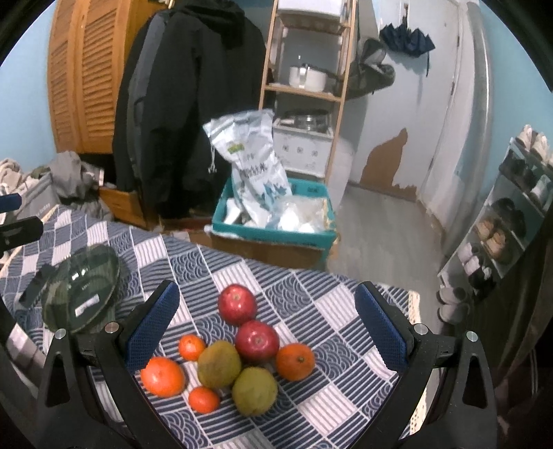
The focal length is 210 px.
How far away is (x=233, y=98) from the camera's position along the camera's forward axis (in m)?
0.61

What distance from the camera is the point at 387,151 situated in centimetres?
139.5

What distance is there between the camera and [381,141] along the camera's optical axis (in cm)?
136.1

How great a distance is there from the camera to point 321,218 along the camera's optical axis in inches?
22.25

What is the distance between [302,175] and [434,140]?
4.430 ft

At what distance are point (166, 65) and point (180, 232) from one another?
2.020 feet

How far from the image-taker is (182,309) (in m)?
0.35

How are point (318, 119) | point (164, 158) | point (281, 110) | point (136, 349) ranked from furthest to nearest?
1. point (281, 110)
2. point (318, 119)
3. point (164, 158)
4. point (136, 349)

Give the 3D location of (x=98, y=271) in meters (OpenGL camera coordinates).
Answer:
(-0.402, -0.115, -0.382)

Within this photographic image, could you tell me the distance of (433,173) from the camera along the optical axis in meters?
1.33

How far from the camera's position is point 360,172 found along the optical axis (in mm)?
1565

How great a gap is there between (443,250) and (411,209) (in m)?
0.50

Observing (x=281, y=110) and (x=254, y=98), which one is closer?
(x=254, y=98)

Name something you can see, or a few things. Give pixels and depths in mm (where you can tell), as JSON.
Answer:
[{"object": "empty dark glass bowl", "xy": [81, 288]}, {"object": "checked tablecloth", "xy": [311, 296], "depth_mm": 398}, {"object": "shoe rack", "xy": [511, 214]}, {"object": "pot", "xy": [307, 78], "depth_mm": 632}]

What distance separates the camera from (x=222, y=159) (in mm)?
633

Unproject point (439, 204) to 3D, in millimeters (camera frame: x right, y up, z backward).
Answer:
(1372, 154, -1296)

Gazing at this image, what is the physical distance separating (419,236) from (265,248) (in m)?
1.22

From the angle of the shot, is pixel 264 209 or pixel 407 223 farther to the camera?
pixel 407 223
